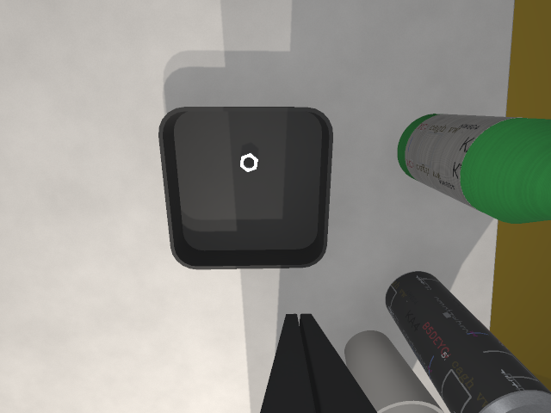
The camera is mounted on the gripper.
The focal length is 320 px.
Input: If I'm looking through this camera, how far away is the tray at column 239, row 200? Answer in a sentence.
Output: By my estimate, the tray at column 239, row 200 is 10.2 in from the camera.
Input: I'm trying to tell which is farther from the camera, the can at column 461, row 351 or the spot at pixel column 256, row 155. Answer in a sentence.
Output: Comparing the can at column 461, row 351 with the spot at pixel column 256, row 155, the object at greater depth is the spot at pixel column 256, row 155.
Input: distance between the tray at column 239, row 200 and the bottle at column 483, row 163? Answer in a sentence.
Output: As the crow flies, the tray at column 239, row 200 to the bottle at column 483, row 163 is 6.6 in.
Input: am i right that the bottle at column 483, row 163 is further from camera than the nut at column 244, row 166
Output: No
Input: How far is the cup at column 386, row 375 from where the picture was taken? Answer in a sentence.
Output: The z-distance from the camera to the cup at column 386, row 375 is 9.8 in.
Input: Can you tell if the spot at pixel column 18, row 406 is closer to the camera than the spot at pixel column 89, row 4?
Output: No
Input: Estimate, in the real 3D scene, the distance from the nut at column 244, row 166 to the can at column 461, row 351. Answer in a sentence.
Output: The can at column 461, row 351 lies at a distance from the nut at column 244, row 166 of about 7.5 in.
